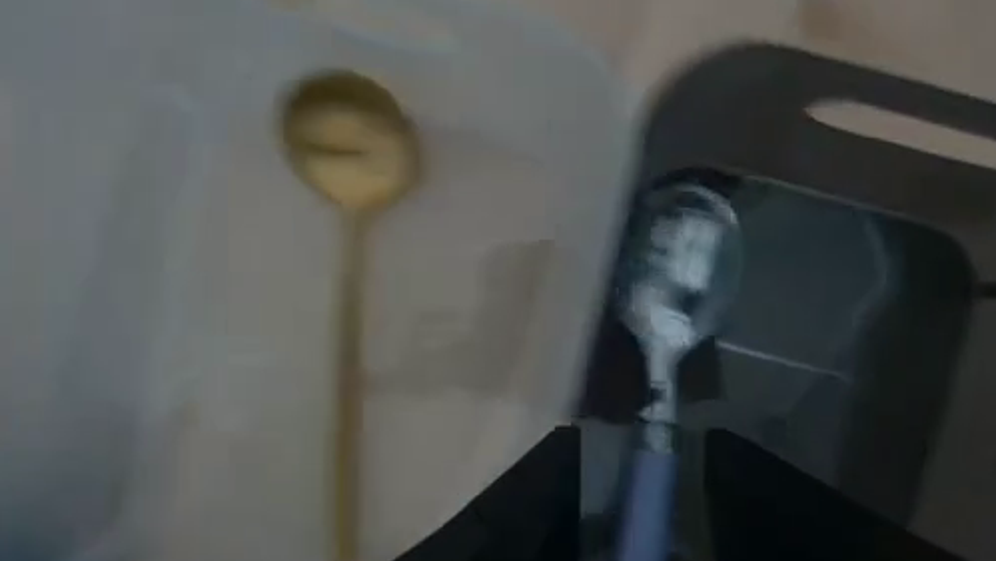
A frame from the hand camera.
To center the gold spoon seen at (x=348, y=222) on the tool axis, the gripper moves 9.1 cm left and 2.2 cm up.
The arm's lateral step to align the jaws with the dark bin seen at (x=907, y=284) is 10.3 cm right.
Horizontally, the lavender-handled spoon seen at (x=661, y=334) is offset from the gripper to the right.
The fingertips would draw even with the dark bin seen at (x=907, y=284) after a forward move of 12.9 cm.
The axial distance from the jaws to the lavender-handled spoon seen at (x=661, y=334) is 9.7 cm.
